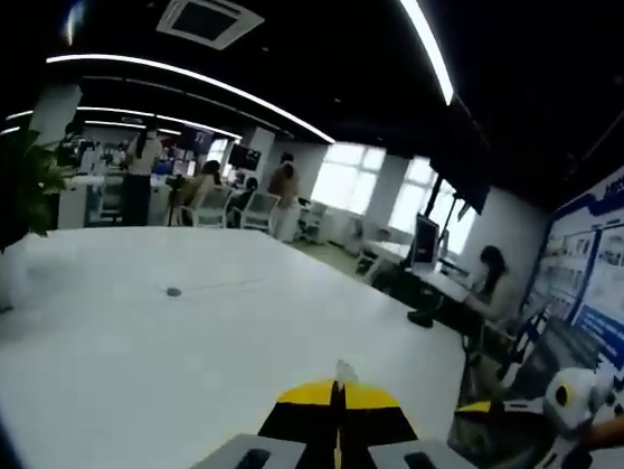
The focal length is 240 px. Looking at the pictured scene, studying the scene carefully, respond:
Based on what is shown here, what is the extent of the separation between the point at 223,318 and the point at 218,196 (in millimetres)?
2227

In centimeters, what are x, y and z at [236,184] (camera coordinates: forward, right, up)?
(369.9, -123.9, 84.5)

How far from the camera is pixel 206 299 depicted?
484 mm

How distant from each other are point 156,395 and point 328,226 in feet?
16.697

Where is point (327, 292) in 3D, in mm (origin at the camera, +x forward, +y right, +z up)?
(730, 47, -183)

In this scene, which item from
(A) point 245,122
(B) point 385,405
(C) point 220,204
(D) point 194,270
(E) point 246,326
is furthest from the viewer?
(A) point 245,122

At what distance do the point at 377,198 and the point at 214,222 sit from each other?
365.0cm

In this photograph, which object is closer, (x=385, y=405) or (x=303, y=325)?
(x=385, y=405)

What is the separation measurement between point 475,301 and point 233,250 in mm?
1726

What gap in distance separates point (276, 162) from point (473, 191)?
6.194 meters

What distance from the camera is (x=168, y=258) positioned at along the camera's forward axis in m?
0.625

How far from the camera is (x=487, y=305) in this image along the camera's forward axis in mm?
1398

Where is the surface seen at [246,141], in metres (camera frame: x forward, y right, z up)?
(5.967, -1.813, 2.563)

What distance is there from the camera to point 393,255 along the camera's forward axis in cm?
214.7

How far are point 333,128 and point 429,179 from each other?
2.385m

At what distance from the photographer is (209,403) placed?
0.757ft

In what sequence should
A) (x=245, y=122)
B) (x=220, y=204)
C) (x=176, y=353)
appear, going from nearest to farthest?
(x=176, y=353), (x=220, y=204), (x=245, y=122)

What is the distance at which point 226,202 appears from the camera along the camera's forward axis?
97.02 inches

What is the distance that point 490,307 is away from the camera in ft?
4.493

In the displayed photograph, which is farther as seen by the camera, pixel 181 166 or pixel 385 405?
pixel 181 166

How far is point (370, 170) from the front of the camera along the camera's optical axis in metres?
5.177

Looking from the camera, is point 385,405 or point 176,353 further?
point 176,353

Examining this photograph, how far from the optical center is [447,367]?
43.8 centimetres
